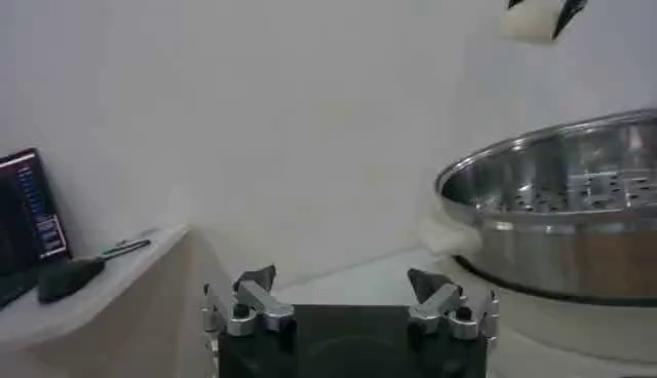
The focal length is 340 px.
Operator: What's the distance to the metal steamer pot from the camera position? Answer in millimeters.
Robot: 208 millimetres
